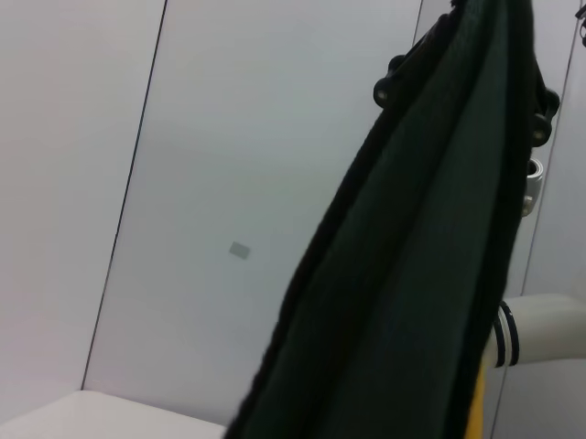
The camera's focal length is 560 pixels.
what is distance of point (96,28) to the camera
0.716 meters.

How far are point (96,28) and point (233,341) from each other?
0.472 meters.

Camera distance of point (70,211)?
0.728 meters.

